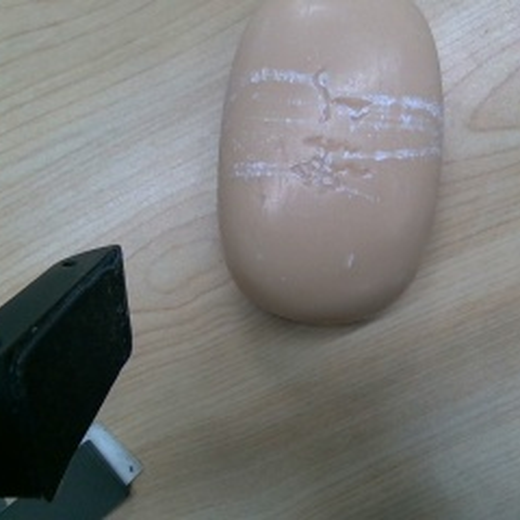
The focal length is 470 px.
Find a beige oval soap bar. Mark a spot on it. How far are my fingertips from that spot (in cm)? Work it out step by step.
Where the fingertips would meet: at (330, 268), depth ≈ 11.2 cm
Beige oval soap bar: at (330, 165), depth ≈ 11.3 cm
Forward = object depth - fingertip depth = 11.3 - 11.2 = 0.1 cm
Right of the fingertips ≈ 0.0 cm
Down from the fingertips ≈ -2.5 cm
Distance = √(forward² + right² + down²) = √(0.1² + 0.0² + (-2.5)²) = 2.5 cm
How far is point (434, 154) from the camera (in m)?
0.118
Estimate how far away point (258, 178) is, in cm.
11.5
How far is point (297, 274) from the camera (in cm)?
11.6
